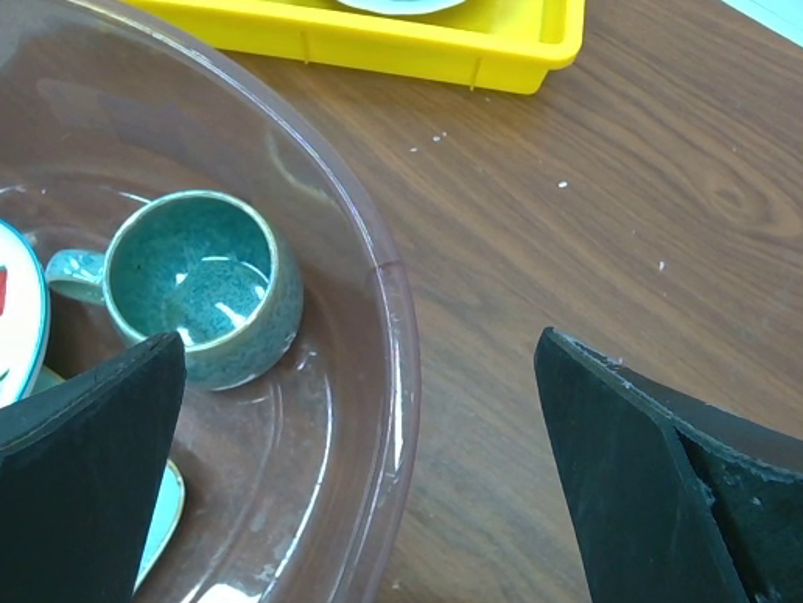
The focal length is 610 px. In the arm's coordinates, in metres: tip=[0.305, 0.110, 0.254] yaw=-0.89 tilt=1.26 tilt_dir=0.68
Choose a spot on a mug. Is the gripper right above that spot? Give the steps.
Mug: at (198, 268)
Spot straight below the gripper: (360, 449)
Error right in the picture ≈ -0.105 m
Error up in the picture ≈ 0.111 m
Picture right, in the arm's axes = (cos(yaw), sin(yaw)) = (cos(-0.89), sin(-0.89)) = (0.629, -0.777)
Picture up, in the arm's axes = (-sin(yaw), cos(yaw)) = (0.777, 0.629)
Move = error right × picture right + error up × picture up = -0.105 × (0.629, -0.777) + 0.111 × (0.777, 0.629) = (0.020, 0.151) m
Target = tip + move = (0.305, 0.110) + (0.020, 0.151) = (0.325, 0.261) m
Distance to move = √(0.020² + 0.151²) = 0.152 m
Lined up (within 0.02 m)? 0.152 ≥ 0.02, so no
